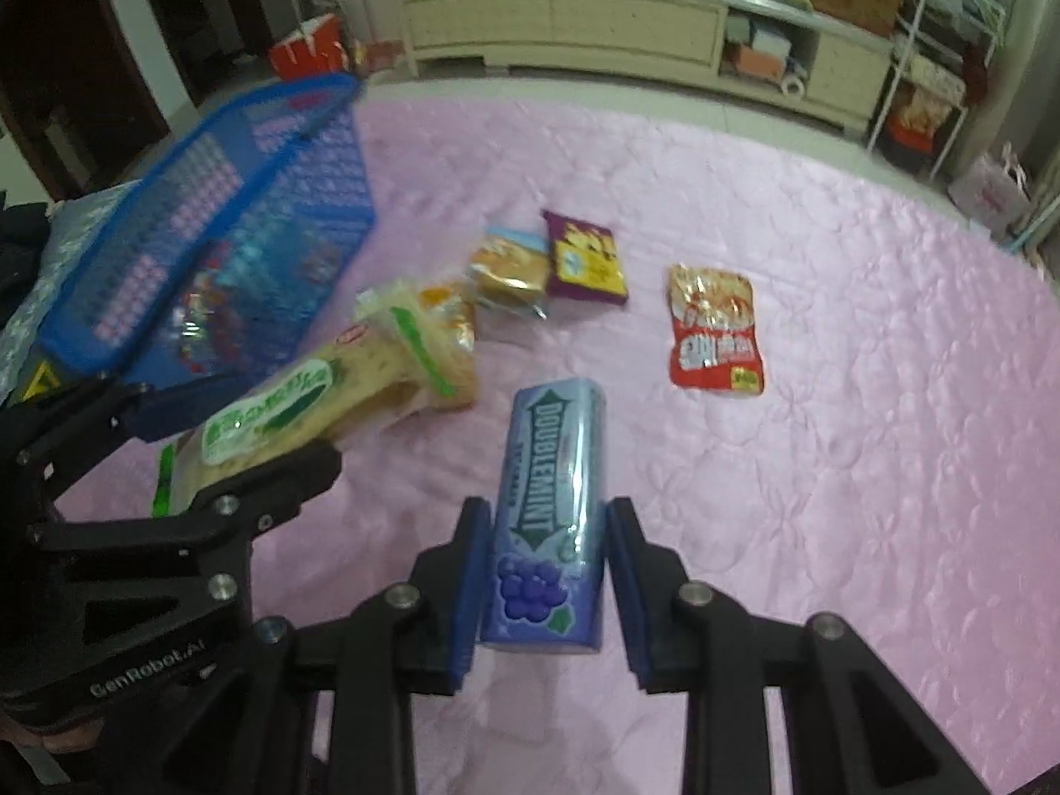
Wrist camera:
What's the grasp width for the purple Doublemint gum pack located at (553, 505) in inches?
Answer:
Approximately 1.1 inches.
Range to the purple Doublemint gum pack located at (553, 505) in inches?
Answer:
Looks like 4.3 inches.
